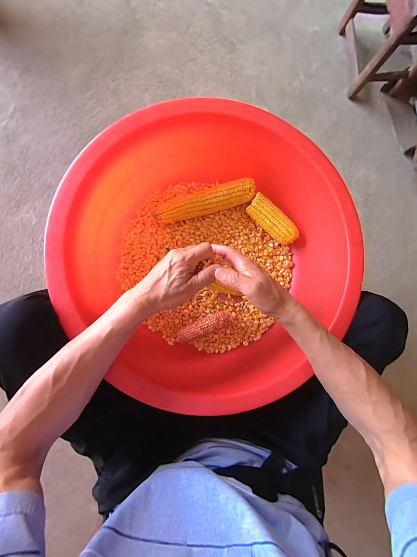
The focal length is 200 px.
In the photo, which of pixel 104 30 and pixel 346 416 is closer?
pixel 346 416

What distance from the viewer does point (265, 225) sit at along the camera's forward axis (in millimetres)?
440

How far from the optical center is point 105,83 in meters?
0.785

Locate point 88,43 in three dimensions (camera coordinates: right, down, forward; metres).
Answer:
(-0.479, -0.934, 0.795)

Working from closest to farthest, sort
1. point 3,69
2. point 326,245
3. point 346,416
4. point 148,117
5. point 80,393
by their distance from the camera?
point 80,393, point 346,416, point 148,117, point 326,245, point 3,69

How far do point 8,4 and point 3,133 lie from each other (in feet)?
1.662

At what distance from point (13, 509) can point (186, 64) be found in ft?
4.169

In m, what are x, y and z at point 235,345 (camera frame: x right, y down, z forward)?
(0.061, 0.149, 0.444)

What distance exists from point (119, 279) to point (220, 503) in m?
0.390

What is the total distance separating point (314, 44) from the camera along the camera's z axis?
872mm

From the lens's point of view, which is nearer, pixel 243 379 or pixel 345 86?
pixel 243 379

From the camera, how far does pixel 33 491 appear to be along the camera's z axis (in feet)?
0.641

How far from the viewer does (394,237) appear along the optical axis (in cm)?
92.0

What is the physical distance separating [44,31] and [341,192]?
1256mm

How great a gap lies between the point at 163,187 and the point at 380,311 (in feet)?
1.605

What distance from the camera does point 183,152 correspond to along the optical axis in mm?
412

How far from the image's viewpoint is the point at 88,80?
0.777m

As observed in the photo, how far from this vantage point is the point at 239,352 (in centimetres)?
43.1

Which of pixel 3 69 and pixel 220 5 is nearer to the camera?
pixel 3 69

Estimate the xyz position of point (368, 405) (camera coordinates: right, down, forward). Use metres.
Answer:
(0.214, 0.170, 0.268)

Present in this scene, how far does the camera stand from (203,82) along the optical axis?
83.0cm

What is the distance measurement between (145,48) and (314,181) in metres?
0.994

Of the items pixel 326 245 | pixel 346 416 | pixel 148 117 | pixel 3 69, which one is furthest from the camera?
pixel 3 69
